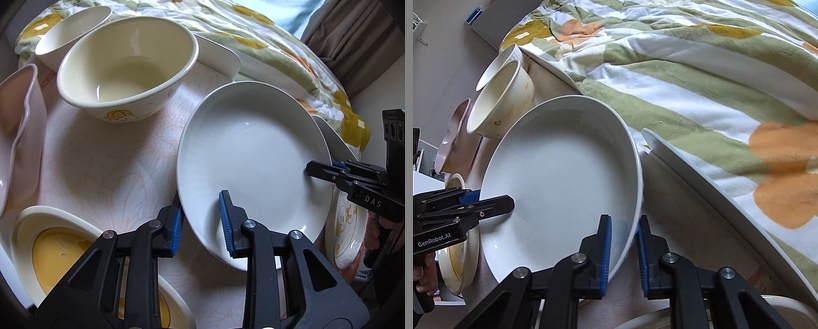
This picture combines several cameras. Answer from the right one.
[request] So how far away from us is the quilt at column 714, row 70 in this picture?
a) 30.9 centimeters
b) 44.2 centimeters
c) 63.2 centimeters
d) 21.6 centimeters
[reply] a) 30.9 centimeters
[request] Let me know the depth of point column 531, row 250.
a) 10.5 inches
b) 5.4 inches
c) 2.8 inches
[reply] b) 5.4 inches
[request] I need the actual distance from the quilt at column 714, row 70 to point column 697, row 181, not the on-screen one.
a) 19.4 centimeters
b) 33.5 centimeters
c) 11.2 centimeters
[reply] b) 33.5 centimeters
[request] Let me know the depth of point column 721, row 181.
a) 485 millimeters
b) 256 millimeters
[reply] b) 256 millimeters
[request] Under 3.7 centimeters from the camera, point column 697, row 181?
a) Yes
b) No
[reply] b) No
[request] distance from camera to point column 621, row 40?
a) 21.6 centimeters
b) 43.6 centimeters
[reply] b) 43.6 centimeters
